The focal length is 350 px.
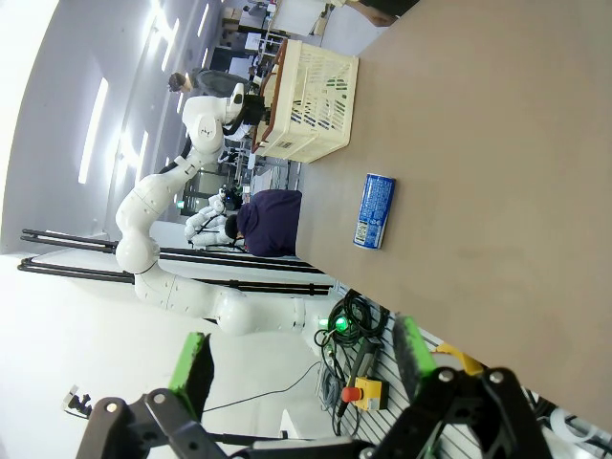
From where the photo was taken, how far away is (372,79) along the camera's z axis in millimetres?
738

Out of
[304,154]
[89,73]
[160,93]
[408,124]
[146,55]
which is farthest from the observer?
[160,93]

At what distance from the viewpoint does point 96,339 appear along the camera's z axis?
4.456 feet

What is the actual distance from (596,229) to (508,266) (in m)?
0.12

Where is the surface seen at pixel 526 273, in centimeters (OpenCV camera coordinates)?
(22.6, 3.8, 30.4)

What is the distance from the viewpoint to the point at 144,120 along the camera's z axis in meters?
3.61

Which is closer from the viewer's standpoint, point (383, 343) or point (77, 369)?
point (383, 343)

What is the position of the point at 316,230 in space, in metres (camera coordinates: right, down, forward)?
(0.032, -0.016, 1.008)

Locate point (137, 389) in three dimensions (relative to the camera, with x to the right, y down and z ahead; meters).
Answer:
(-0.756, 0.687, 1.315)

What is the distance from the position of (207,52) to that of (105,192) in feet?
10.04

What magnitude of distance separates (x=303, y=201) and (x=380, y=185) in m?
0.63

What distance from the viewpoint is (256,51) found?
4.80 meters

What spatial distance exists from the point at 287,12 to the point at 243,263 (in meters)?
3.87

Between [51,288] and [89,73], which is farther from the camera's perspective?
[89,73]

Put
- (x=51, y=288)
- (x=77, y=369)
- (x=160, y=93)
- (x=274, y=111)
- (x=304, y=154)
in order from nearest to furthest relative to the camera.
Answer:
(x=274, y=111)
(x=304, y=154)
(x=77, y=369)
(x=51, y=288)
(x=160, y=93)

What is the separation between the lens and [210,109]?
927mm

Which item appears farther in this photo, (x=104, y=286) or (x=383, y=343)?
(x=104, y=286)

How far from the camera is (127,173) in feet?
11.18

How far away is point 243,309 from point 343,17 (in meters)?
3.67

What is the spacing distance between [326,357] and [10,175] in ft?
6.96

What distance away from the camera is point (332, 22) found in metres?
3.82

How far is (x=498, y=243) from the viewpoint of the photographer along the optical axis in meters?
0.35

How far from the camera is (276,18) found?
4.10 metres
